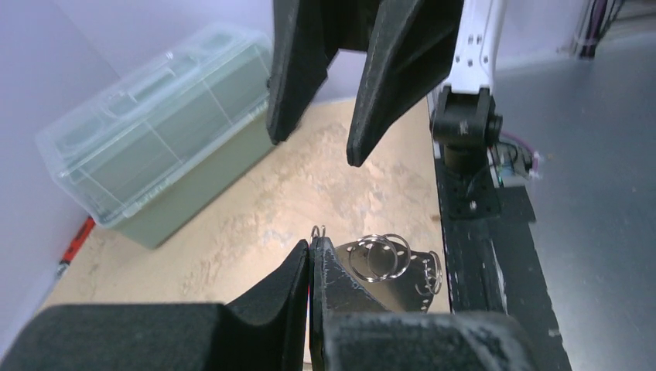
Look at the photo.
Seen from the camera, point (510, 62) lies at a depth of 0.673 m.
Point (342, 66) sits 0.741 m from the camera.
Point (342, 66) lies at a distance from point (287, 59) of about 0.646 m.
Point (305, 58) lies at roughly 0.147 m from the camera.
